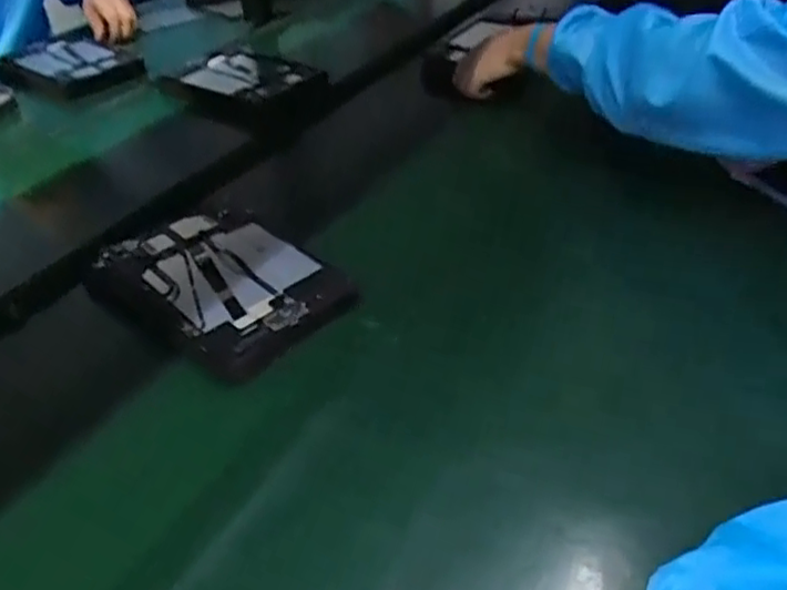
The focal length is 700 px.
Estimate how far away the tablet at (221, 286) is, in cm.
65.3
